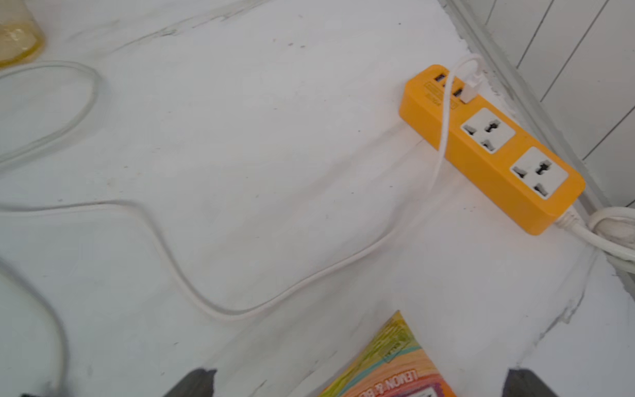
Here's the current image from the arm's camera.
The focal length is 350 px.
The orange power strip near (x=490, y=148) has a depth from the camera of 256mm.
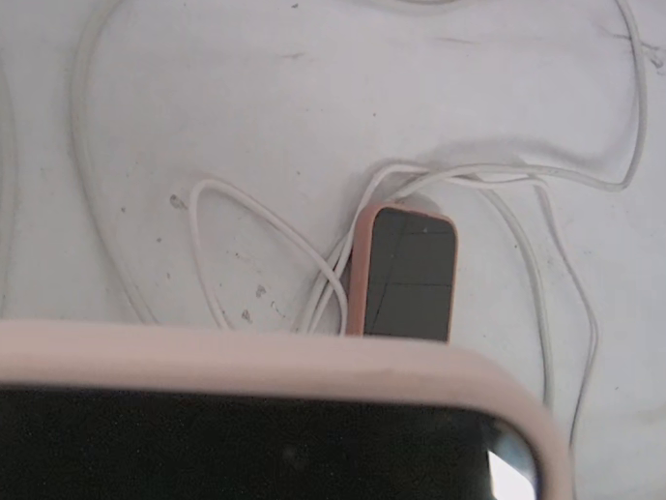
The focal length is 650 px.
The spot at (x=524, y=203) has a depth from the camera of 439mm.
